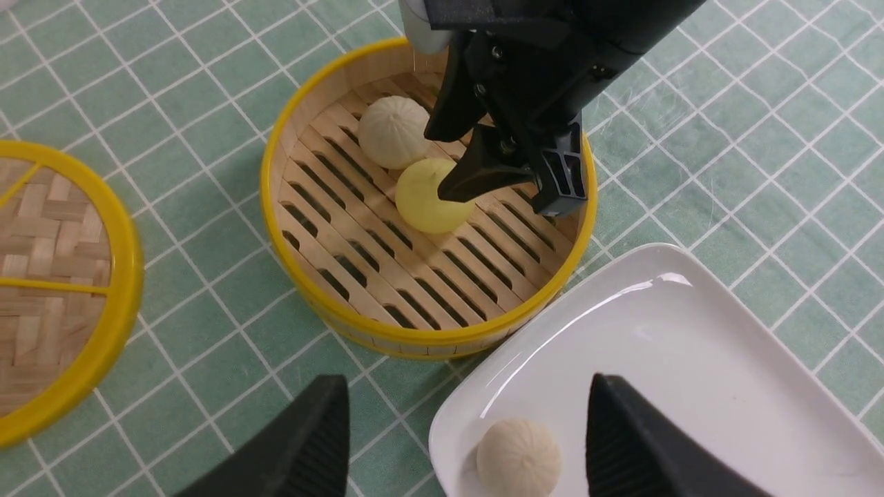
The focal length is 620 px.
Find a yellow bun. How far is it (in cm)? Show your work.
Position in the image: (434, 216)
Edges: (415, 164), (448, 231)
Size in the image = √((448 - 415)² + (231 - 164)²) = 75 px
Actual size ≈ 4.9 cm
Distance = focal length · actual size / size in the image = 620 · 4.9 / 75 = 40.5 cm
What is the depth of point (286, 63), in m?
0.51
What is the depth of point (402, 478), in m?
0.39
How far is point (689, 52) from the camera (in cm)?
53.9
